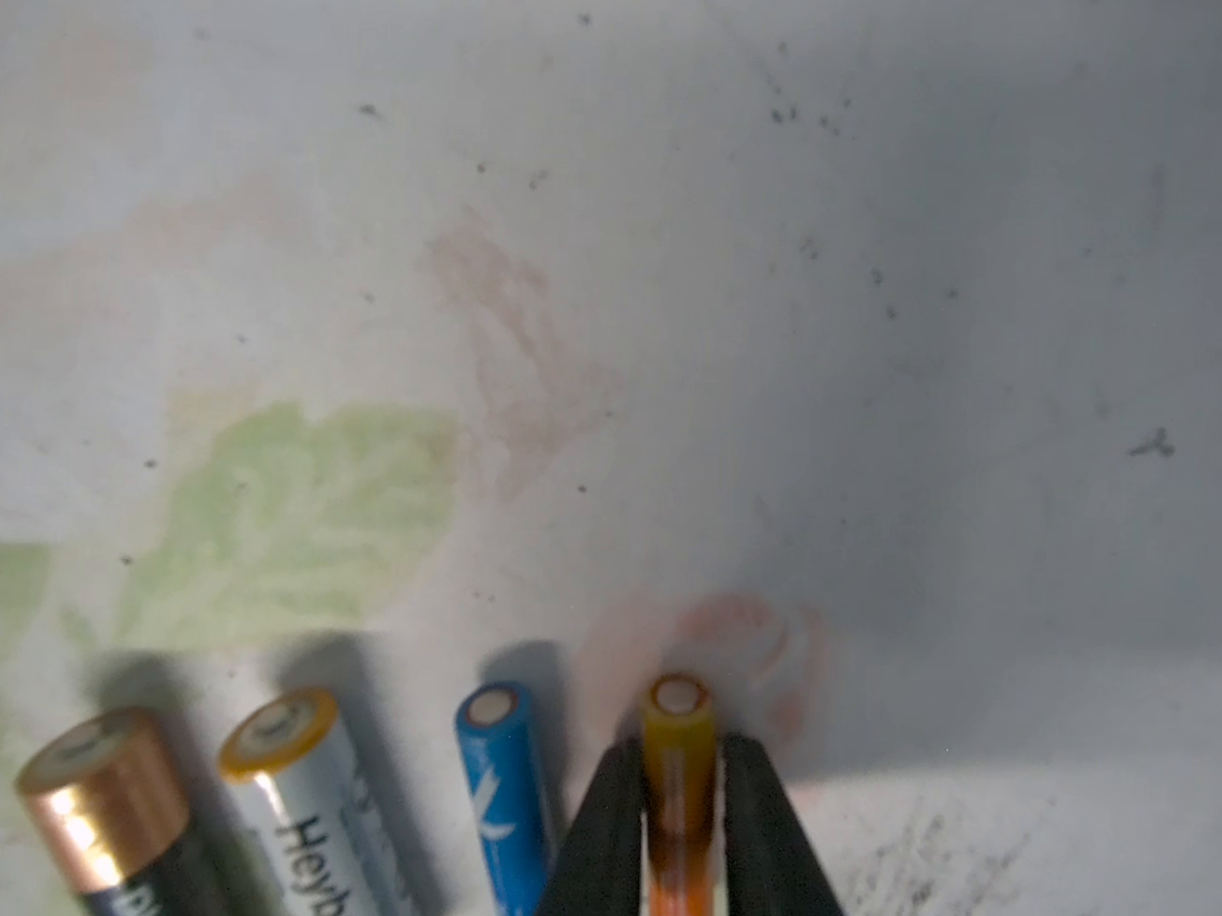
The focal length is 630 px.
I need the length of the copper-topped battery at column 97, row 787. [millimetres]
20 mm

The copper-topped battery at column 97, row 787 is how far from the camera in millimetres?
81 mm

